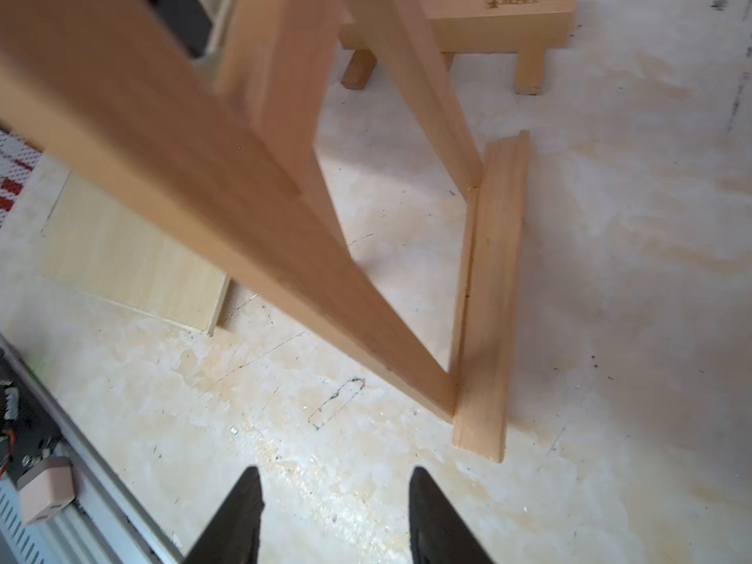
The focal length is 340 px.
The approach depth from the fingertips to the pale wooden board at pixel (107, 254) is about 30.6 centimetres.
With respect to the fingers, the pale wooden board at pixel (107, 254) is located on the left.
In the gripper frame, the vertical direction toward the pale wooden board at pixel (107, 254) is down.
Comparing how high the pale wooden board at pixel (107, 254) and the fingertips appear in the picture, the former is higher.
